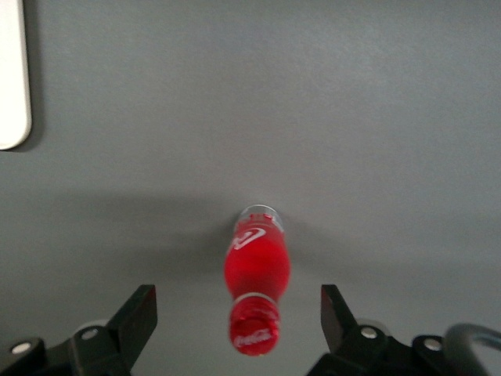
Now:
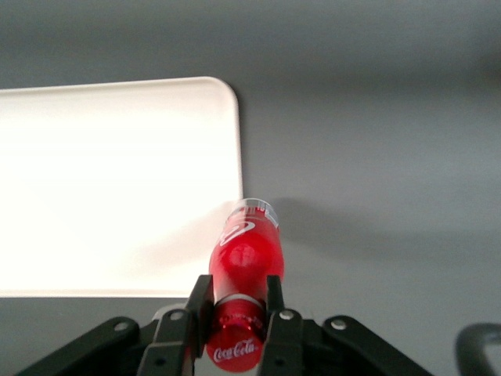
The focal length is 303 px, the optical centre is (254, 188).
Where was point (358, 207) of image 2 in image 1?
[163, 54]
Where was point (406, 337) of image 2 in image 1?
[215, 220]
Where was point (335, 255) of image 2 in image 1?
[136, 113]
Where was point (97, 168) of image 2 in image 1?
out of view
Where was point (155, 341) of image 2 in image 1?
on the gripper
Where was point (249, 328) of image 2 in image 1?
moved
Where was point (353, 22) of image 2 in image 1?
out of view
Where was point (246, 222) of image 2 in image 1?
moved
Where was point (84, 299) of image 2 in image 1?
out of view
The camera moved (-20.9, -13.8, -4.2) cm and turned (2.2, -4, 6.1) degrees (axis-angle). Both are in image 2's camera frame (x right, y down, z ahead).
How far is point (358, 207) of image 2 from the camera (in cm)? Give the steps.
In image 1: (163, 54)
Lens distortion: small
Corrected for the turn = (163, 54) rotated by (-2.2, 4, -6.1) degrees = (174, 79)
Disparity in x = 174 − 358 = -184 px
Pixels from centre = 174 − 254 = -80 px
Depth = (focal length × move right − pixels from centre × move ahead) ÷ disparity = (303 × (-20.9) − (-80) × (-4.2)) ÷ (-184) = (-6332.7 − 336) ÷ (-184) = -6668.7 ÷ (-184) = 36.2 cm
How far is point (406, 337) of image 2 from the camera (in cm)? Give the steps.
In image 1: (215, 220)
Lens distortion: small
Corrected for the turn = (215, 220) rotated by (-2.2, 4, -6.1) degrees = (240, 234)
Disparity in x = 240 − 406 = -166 px
Pixels from centre = 240 − 254 = -14 px
Depth = (focal length × move right − pixels from centre × move ahead) ÷ disparity = (303 × (-20.9) − (-14) × (-4.2)) ÷ (-166) = (-6332.7 − 58.8) ÷ (-166) = -6391.5 ÷ (-166) = 38.5 cm
